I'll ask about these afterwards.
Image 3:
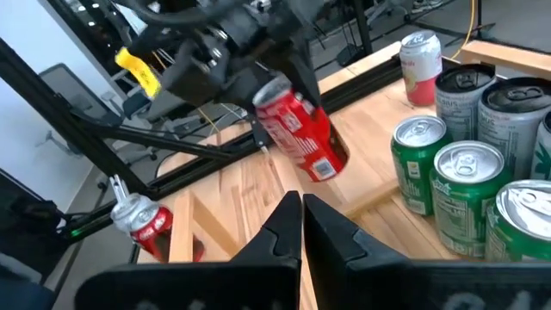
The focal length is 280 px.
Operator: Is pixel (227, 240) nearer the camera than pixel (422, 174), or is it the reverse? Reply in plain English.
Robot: Pixel (422, 174) is in front.
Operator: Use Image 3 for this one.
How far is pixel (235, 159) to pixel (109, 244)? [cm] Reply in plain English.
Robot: About 199.0 cm.
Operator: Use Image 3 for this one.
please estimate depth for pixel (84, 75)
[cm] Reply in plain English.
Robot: The camera is 286.5 cm from pixel (84, 75).
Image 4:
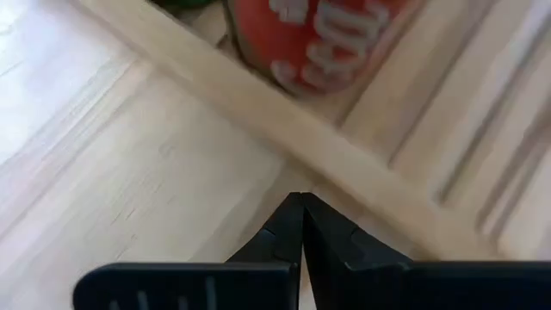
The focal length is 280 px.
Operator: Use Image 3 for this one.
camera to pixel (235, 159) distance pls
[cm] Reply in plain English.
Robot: Its depth is about 65.2 cm.
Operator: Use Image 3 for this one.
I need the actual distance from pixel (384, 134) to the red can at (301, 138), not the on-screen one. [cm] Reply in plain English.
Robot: Close to 28.0 cm.
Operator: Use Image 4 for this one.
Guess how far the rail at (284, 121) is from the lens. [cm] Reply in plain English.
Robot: That's 12.1 cm.
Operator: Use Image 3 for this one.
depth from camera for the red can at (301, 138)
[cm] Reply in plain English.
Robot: 30.1 cm, roughly.
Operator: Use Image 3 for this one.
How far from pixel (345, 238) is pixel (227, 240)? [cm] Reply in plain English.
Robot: approx 34.7 cm
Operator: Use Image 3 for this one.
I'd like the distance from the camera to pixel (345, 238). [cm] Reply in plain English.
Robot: Depth: 6.8 cm.
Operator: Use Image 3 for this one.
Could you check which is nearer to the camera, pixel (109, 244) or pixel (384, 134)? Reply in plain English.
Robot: The closer one is pixel (384, 134).
